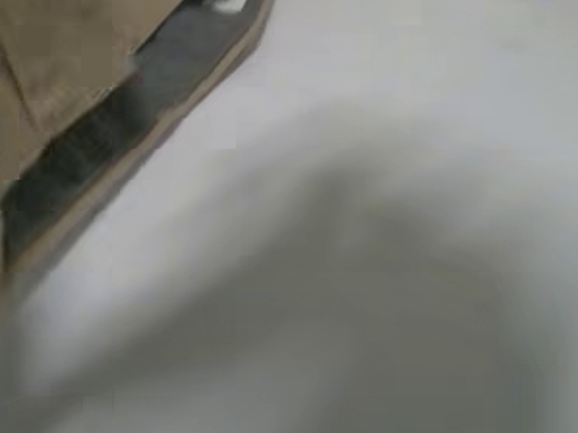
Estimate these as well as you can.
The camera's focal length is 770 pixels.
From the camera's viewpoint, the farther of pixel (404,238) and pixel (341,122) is pixel (341,122).
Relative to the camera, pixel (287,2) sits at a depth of 42.2 centimetres.
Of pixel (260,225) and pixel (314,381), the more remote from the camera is pixel (260,225).
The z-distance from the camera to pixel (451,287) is 27.7 centimetres.
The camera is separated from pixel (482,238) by 29.8 centimetres.
